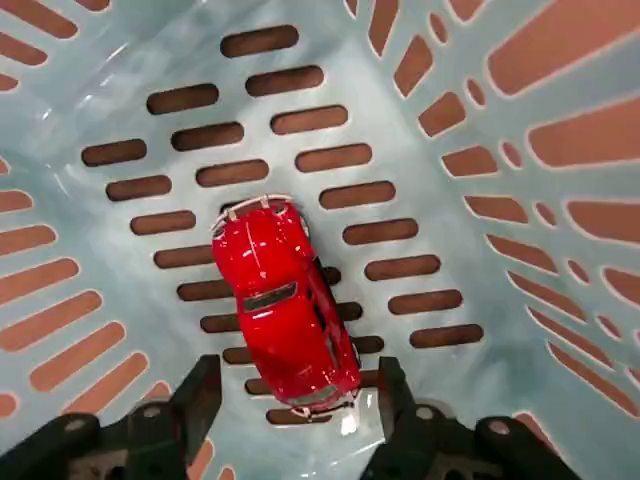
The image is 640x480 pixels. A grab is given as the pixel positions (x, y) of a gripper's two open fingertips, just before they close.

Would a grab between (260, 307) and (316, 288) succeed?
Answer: No

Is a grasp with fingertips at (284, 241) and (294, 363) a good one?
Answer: No

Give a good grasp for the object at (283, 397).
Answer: [[233, 325], [349, 281]]

